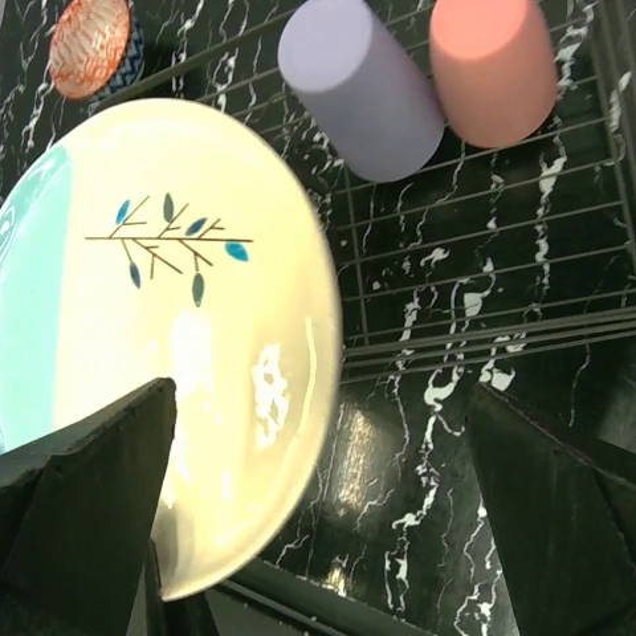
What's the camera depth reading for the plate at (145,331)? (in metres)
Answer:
0.222 m
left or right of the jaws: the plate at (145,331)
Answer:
left
